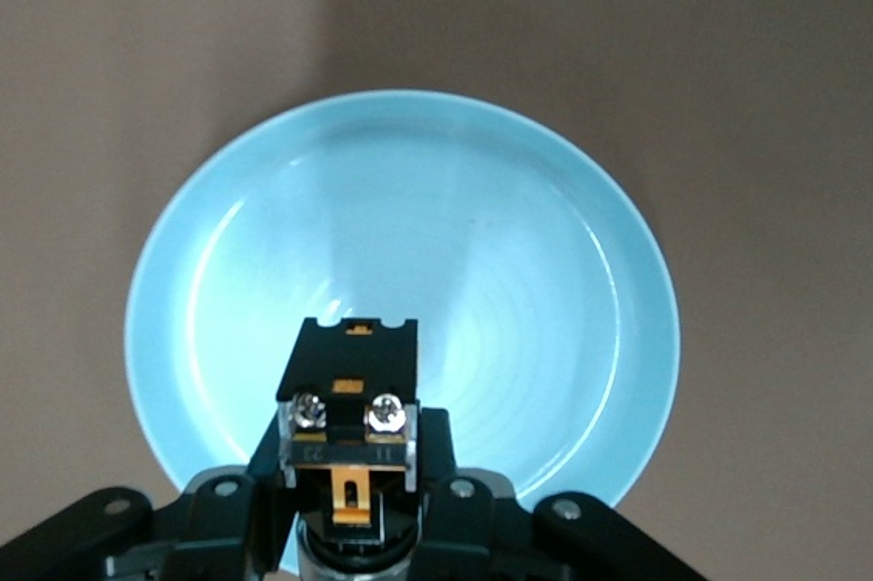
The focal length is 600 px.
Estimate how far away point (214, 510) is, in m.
0.109
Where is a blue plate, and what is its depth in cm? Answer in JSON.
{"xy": [439, 209], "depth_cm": 19.7}
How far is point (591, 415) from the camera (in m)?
0.215
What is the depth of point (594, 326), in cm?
20.7
